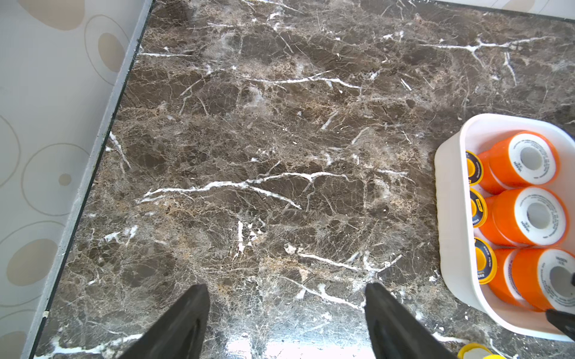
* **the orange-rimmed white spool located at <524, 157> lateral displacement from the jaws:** Right 0.328 metres
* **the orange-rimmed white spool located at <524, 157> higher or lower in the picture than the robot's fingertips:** Higher
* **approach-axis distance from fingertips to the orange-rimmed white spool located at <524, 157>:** 0.196 metres
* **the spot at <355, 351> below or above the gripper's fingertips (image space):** Below
